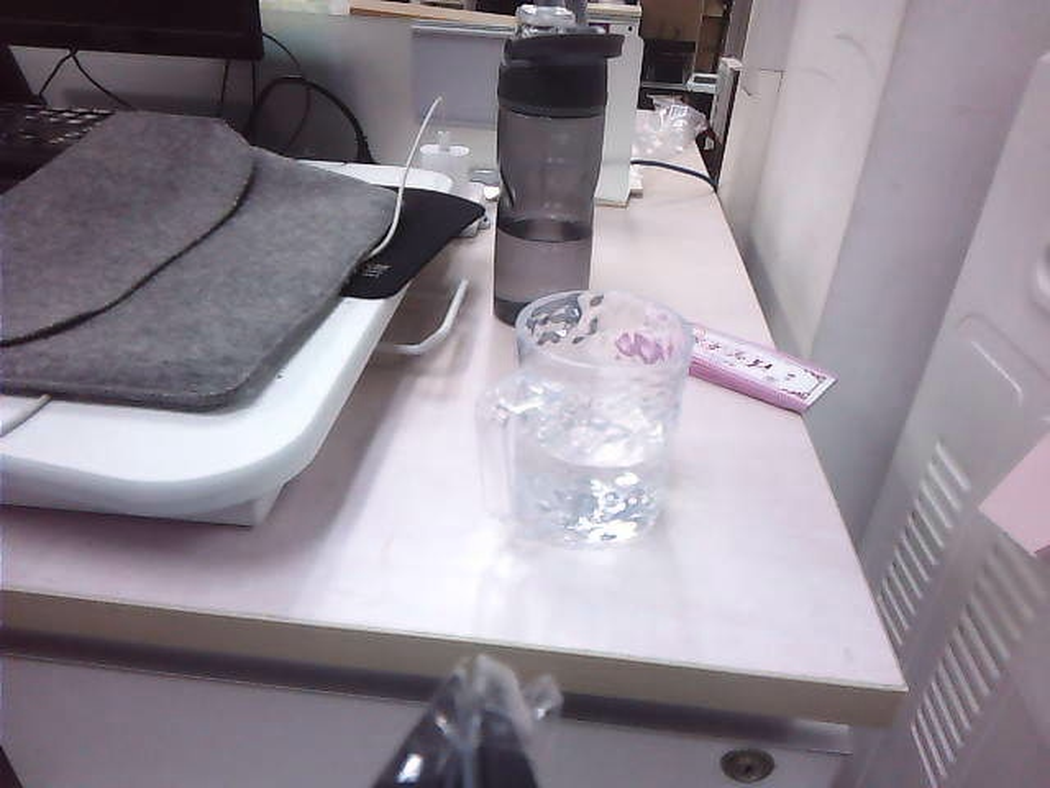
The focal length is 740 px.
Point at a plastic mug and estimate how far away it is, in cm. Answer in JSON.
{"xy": [586, 419], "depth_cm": 32.3}
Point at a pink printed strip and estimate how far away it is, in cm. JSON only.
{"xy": [758, 365], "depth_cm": 49.0}
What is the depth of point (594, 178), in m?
0.51
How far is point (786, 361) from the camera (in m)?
0.49
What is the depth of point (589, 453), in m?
0.33
